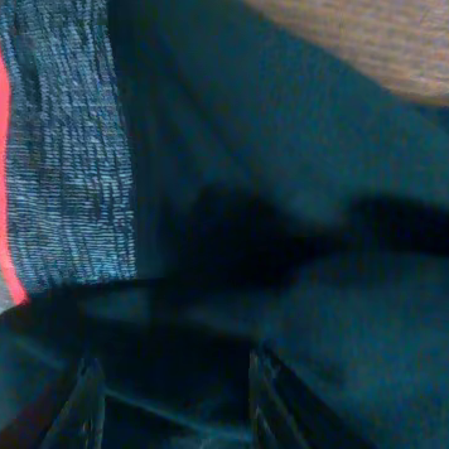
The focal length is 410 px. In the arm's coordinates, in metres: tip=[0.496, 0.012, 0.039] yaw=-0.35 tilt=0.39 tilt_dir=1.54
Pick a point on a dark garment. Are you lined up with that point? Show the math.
Dark garment: pixel (352, 228)
Where the gripper would land: (188, 326)
Offset right in the picture ~ 0.049 m
Offset up in the picture ~ 0.030 m
Picture right, in the arm's axes = (cos(yaw), sin(yaw)) = (cos(-0.35), sin(-0.35)) = (0.939, -0.343)
Picture up, in the arm's axes = (-sin(yaw), cos(yaw)) = (0.343, 0.939)
Move = offset right * picture right + offset up * picture up = 0.049 * (0.939, -0.343) + 0.030 * (0.343, 0.939) = (0.056, 0.011) m
New position = tip + move = (0.496, 0.012) + (0.056, 0.011) = (0.552, 0.023) m
Distance to move = sqrt(0.056**2 + 0.011**2) = 0.057 m
Lined up (within 0.02 m)? 0.057 >= 0.02, so no
